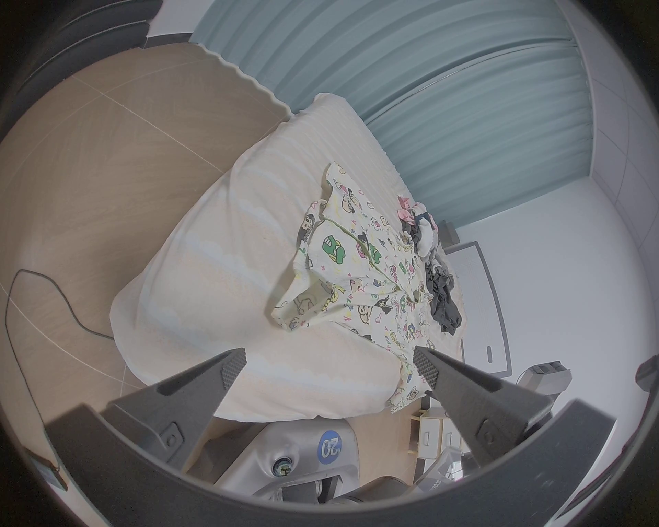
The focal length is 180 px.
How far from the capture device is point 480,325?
1.331 metres

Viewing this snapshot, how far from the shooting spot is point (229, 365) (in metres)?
0.078

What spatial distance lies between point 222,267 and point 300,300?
3.74 inches

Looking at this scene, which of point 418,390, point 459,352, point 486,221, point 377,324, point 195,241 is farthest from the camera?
point 486,221

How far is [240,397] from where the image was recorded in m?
0.134

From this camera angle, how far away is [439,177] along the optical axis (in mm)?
1497

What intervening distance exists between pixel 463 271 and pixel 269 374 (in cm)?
217.7

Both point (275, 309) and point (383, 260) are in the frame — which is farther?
point (383, 260)

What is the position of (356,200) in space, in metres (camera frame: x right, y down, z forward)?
(0.072, -0.161, 0.439)

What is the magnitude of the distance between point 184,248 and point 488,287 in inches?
86.34

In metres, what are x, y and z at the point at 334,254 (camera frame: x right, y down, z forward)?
(0.008, -0.014, 0.280)

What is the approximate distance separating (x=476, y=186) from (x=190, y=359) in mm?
2325

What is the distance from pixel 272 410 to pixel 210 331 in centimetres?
11.2

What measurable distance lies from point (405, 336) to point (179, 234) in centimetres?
47.5

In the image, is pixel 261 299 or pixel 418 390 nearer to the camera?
pixel 261 299

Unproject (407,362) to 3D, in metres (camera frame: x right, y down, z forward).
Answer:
(0.196, 0.247, 0.383)

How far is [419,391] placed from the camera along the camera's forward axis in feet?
1.414

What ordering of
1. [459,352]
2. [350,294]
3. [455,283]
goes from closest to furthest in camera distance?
[350,294], [459,352], [455,283]

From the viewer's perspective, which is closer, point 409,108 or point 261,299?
point 261,299

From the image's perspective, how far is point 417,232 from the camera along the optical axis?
0.738 meters

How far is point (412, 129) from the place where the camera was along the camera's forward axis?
3.856 feet

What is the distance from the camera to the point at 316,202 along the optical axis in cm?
29.8

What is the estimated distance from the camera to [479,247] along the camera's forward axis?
65.27 inches
